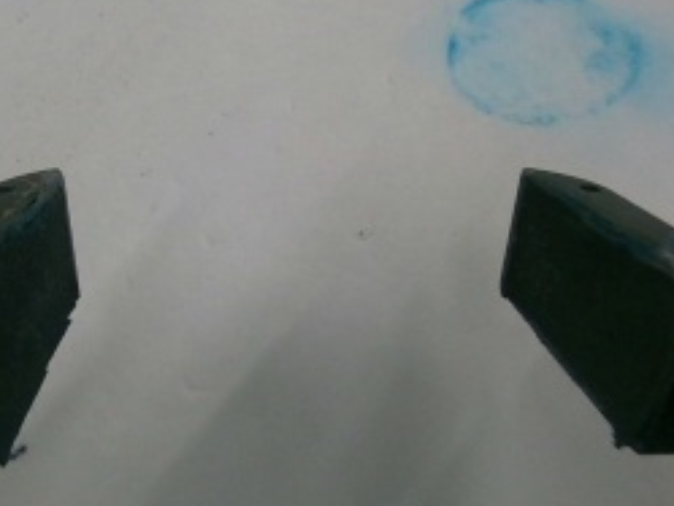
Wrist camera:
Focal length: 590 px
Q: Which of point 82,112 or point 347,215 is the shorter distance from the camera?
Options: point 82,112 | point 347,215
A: point 347,215
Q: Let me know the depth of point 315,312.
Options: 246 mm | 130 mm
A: 130 mm
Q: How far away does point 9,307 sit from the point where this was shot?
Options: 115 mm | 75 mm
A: 75 mm
